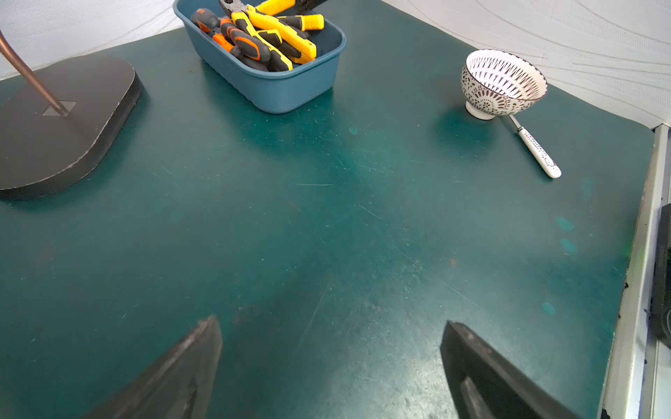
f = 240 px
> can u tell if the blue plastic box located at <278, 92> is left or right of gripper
Left.
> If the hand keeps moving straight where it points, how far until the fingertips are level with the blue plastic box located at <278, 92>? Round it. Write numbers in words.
Twenty-six centimetres.
